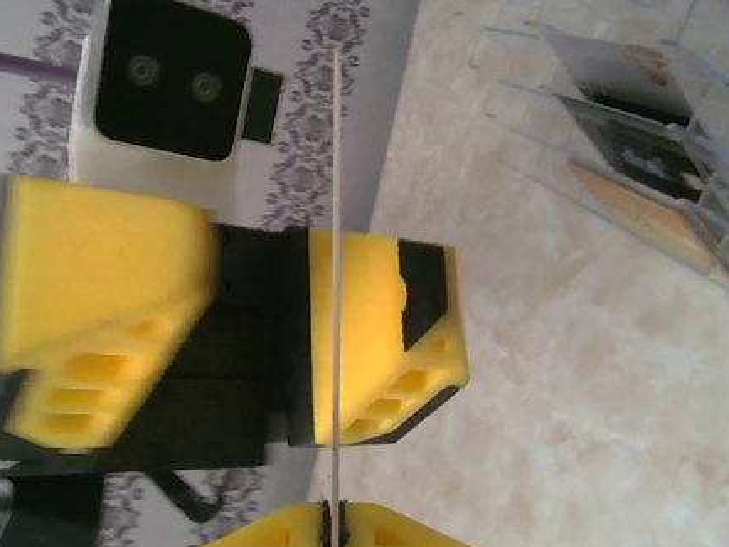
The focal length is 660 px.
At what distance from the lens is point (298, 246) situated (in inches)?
7.37

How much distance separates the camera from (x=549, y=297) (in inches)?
16.47

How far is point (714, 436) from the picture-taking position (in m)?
0.294

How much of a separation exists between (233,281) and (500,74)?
1.346 feet

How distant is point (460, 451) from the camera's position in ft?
1.542

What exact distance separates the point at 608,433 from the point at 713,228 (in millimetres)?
128

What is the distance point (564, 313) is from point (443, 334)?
286 mm

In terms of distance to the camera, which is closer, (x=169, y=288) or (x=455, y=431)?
(x=169, y=288)

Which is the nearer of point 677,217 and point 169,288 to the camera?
point 169,288

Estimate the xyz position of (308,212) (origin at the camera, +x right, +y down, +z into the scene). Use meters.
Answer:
(-0.065, -0.070, 0.769)

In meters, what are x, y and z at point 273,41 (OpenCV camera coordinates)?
(-0.102, -0.259, 0.740)

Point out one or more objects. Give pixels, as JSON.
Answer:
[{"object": "see-through box", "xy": [652, 115]}]

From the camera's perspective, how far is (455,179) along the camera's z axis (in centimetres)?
56.7

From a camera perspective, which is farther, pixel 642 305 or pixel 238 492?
pixel 238 492

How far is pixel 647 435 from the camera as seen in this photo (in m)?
0.326

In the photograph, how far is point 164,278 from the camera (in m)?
0.098

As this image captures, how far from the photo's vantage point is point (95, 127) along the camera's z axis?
17.2 centimetres

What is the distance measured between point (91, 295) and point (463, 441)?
1.329ft
